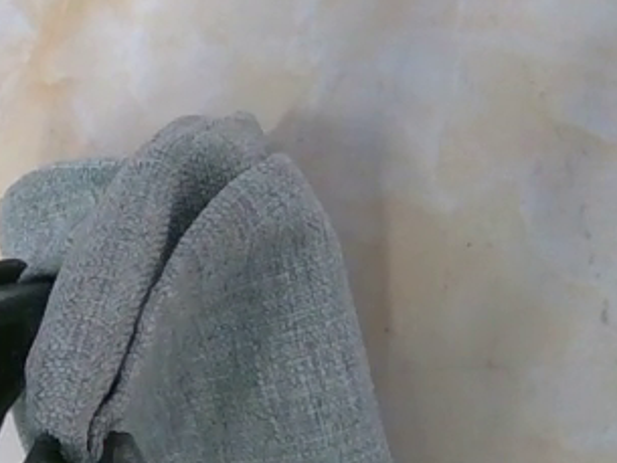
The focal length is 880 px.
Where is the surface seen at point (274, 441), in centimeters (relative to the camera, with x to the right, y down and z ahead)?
(-0.7, 4.1, 16.9)

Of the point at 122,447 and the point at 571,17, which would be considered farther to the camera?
the point at 571,17

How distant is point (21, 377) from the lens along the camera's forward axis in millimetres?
169

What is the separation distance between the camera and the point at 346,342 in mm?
169

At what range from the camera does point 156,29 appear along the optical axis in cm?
20.9

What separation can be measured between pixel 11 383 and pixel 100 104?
3.09 inches

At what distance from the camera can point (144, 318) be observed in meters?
0.145

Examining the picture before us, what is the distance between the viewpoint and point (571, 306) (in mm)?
173

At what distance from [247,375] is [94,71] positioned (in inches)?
3.63

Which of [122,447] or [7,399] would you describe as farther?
[7,399]

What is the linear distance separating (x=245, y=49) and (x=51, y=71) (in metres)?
0.054

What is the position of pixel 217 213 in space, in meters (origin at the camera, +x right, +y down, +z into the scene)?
(-0.016, -0.003, 0.154)

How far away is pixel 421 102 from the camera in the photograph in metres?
0.185

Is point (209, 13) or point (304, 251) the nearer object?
point (304, 251)

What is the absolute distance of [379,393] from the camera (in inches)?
7.25

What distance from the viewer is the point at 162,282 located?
0.147 metres

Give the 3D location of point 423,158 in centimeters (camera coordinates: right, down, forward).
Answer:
(2.1, -1.4, 18.4)

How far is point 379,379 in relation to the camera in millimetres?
185

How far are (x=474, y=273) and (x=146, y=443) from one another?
2.81 inches

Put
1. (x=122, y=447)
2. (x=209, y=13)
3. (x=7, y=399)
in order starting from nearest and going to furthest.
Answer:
1. (x=122, y=447)
2. (x=7, y=399)
3. (x=209, y=13)

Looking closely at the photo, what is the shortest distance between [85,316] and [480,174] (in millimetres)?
82

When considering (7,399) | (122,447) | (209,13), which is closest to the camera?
(122,447)
